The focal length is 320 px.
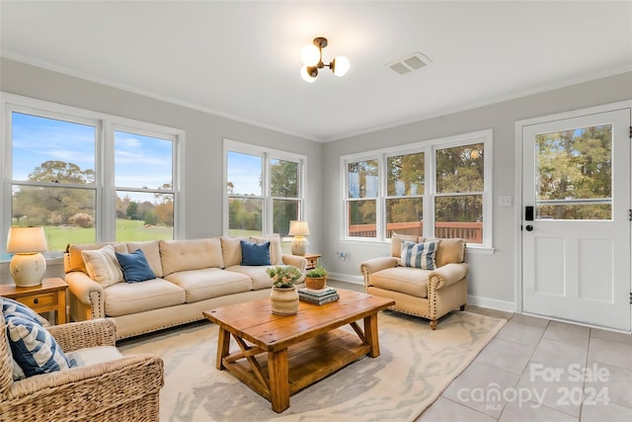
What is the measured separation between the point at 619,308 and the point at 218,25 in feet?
14.6

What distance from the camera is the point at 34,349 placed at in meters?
1.24

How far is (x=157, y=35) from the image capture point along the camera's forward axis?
2551 millimetres

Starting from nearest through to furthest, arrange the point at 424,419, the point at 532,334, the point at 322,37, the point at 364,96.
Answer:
the point at 424,419 → the point at 322,37 → the point at 532,334 → the point at 364,96

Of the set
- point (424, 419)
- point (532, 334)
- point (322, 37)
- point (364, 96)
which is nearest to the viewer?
point (424, 419)

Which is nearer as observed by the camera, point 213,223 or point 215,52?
point 215,52

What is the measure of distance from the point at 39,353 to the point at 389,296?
3129mm

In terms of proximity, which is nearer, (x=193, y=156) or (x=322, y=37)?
(x=322, y=37)

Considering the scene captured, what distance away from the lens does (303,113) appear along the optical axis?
176 inches

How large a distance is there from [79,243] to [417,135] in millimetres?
4375

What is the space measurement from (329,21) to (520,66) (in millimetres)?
1994

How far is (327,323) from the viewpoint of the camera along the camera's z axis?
221 centimetres

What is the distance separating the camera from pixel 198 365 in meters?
2.49

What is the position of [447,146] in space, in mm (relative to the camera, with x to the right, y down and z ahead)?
(1803, -878, 4418)

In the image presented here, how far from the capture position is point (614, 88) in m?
3.19

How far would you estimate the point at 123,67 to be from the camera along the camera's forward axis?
10.2 feet

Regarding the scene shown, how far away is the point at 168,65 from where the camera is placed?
10.1 feet

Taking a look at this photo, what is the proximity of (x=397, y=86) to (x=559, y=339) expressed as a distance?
294 centimetres

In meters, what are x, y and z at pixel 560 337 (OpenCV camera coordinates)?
(2.29, 1.19, 3.03)

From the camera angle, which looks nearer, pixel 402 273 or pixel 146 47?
pixel 146 47

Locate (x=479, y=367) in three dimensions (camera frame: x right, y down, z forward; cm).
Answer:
(124, 119, 246)

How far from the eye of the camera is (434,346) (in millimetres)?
2838

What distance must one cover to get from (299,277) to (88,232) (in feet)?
8.40
